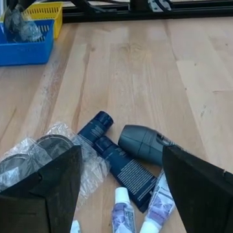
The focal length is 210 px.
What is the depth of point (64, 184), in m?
0.074
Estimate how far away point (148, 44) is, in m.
0.497
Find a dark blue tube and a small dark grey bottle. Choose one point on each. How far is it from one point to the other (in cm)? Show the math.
Dark blue tube: pixel (113, 161), depth ≈ 26.7 cm
Small dark grey bottle: pixel (142, 142), depth ≈ 26.0 cm
Difference across the image ≈ 4.3 cm
Depth difference = 26.7 − 26.0 = 0.7 cm
Straight-line distance = √(difference across the image² + depth difference²) = √(4.3² + 0.7²) = 4.4 cm
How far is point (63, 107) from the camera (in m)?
0.368
